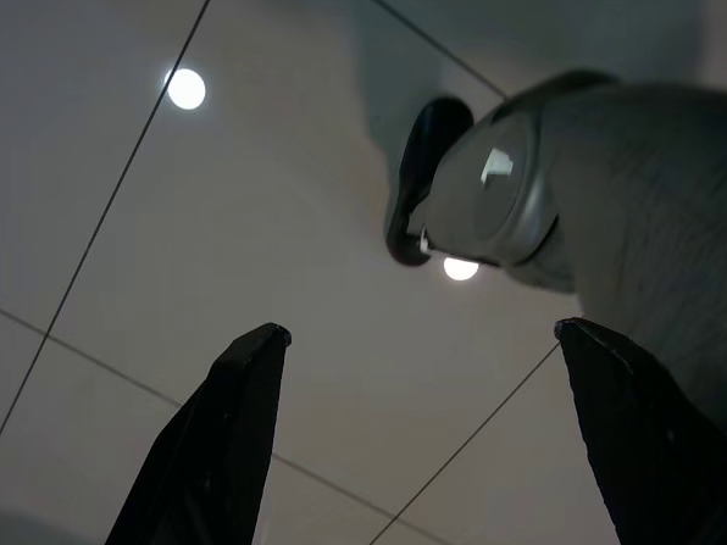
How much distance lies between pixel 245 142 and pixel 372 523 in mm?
588

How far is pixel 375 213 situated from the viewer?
572mm

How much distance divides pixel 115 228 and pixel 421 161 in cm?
36.5

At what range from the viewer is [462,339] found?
63.0 cm

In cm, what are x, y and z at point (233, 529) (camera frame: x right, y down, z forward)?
(-1.9, 3.9, 7.5)

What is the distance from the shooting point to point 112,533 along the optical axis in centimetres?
6.4

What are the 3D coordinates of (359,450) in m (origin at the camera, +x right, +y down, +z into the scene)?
(-0.006, 0.249, 0.695)

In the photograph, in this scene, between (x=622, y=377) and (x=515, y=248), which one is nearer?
(x=622, y=377)

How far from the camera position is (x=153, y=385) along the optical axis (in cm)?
66.6

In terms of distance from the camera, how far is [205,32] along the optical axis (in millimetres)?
507

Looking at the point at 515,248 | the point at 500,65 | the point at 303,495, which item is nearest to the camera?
the point at 515,248

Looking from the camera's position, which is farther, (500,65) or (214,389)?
(500,65)

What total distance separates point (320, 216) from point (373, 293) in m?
0.115

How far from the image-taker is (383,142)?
541mm

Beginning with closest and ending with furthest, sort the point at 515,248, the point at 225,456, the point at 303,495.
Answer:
the point at 225,456
the point at 515,248
the point at 303,495

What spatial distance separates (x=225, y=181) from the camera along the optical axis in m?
0.563

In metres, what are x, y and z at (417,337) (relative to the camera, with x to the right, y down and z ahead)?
(0.069, 0.082, 0.631)

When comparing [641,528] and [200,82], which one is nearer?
[641,528]

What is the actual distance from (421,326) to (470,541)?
1.254 ft

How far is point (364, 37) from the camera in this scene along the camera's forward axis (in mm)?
506

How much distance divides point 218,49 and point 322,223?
212 millimetres

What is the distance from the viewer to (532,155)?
0.191 m

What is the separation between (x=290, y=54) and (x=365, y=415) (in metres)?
0.455
